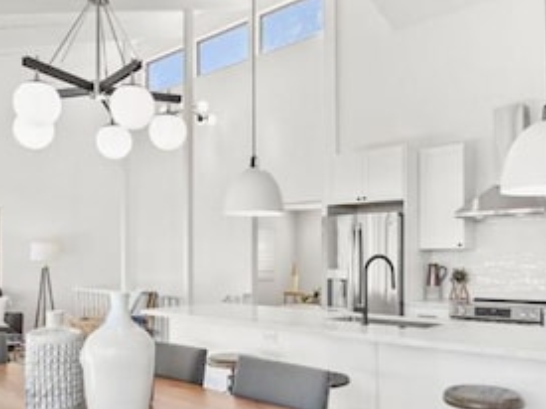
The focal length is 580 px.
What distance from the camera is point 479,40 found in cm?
546

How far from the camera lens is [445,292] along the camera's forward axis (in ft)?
18.2

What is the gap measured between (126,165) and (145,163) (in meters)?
0.30

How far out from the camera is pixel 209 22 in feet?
27.3

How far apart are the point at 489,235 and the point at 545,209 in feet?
2.21

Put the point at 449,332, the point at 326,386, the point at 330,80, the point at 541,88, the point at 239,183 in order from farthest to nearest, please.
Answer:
the point at 330,80
the point at 541,88
the point at 239,183
the point at 449,332
the point at 326,386

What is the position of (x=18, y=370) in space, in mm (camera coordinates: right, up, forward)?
(-1236, -811, 2776)

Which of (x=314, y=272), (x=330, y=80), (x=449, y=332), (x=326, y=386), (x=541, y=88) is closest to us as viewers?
(x=326, y=386)

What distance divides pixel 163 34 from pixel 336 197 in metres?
3.51

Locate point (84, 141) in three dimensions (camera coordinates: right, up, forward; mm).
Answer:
(-2787, 891, 8741)

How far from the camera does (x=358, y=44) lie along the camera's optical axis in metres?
6.43

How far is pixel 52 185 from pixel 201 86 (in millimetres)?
2525

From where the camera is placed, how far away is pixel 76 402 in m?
1.97

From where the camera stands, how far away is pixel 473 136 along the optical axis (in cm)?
544

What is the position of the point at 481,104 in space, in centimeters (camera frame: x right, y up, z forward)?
(189, 89, 541)

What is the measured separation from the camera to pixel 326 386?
2.05 meters

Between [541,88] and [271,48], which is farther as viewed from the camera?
[271,48]

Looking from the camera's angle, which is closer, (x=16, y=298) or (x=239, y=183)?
(x=239, y=183)

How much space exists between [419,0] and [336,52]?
115cm

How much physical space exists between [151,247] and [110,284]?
841 mm

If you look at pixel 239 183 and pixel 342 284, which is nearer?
pixel 239 183

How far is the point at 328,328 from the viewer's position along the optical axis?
10.6 ft

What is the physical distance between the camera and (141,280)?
890 centimetres
